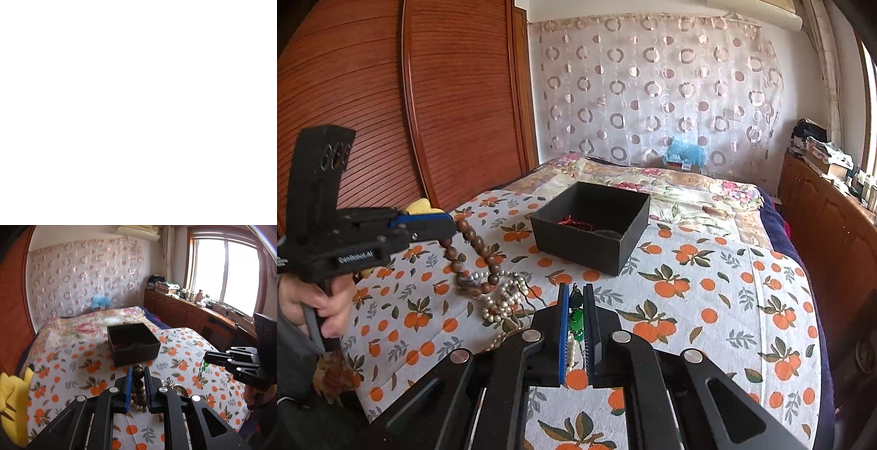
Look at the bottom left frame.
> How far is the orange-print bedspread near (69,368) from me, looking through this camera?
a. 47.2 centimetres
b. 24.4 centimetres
b
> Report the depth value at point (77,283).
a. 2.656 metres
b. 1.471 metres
b
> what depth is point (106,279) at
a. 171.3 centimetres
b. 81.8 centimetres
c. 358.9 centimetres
a
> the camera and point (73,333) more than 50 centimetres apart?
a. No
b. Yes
b
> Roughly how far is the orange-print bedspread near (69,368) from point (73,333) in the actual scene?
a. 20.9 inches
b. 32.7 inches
b
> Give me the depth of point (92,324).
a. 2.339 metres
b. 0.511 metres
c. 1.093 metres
c
